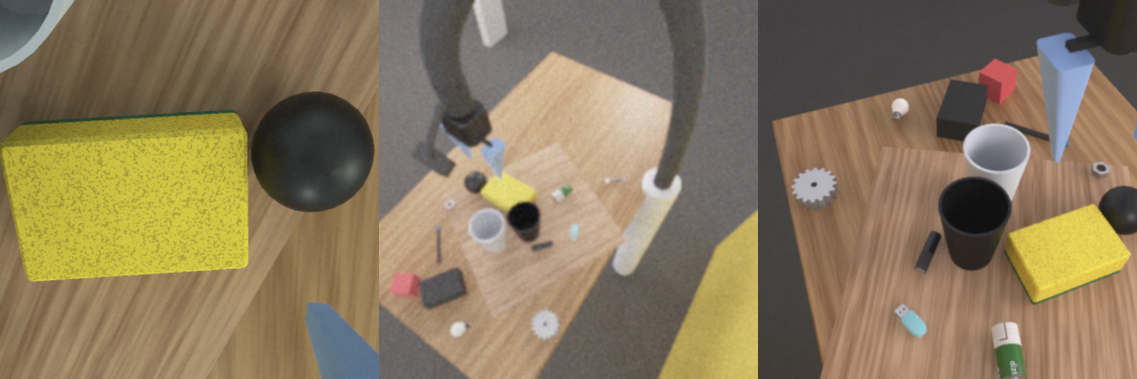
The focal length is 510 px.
Which has the larger distance to the camera, the point at <285, 235> or the point at <236, 231>?
Answer:
the point at <285, 235>
Which has the larger distance to the camera, the point at <138, 58> or the ball at <312, 151>?
Answer:
the point at <138, 58>
Which has the larger distance to the camera, the sponge at <129, 194> or the point at <240, 354>?
Answer:
the point at <240, 354>
Which has the larger distance to the camera, the point at <140, 136> or the point at <247, 106>?
Answer:
the point at <247, 106>
From the camera, how far is the point at <190, 338>?
Answer:
31.5 cm
